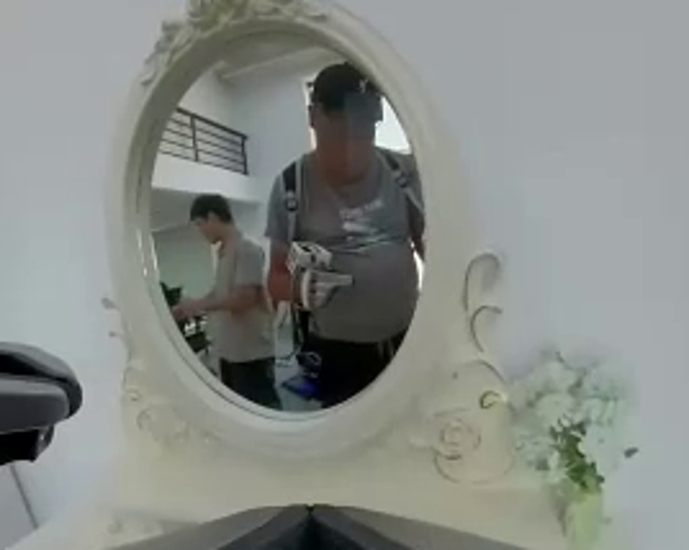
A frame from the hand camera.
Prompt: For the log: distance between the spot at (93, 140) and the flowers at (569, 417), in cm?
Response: 88.5 centimetres

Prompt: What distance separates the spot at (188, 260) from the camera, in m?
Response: 0.617 metres

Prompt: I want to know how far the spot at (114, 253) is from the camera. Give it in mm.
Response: 631 millimetres

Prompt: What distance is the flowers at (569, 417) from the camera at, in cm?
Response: 41.0 centimetres

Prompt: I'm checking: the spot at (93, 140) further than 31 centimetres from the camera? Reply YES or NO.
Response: YES

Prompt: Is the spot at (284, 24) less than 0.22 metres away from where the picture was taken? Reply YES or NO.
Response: NO

